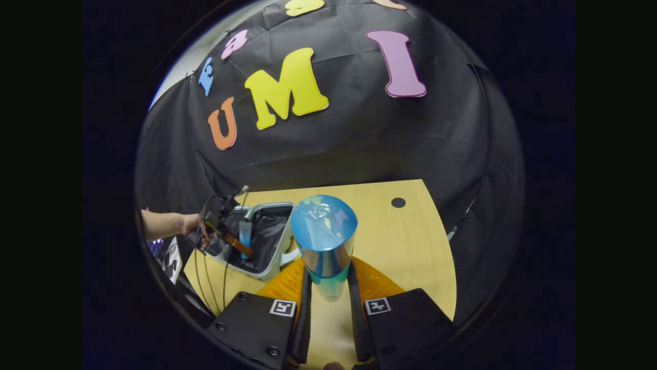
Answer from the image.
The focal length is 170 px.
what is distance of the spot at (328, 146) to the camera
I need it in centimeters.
65.2 cm
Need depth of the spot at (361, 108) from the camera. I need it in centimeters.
52.0 cm
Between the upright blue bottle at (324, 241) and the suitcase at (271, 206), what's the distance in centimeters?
59.0 cm
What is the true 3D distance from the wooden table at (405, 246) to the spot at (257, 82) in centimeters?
90.1 cm
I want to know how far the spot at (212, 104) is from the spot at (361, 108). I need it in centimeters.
73.2 cm
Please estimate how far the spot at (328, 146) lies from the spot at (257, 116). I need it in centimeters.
36.0 cm
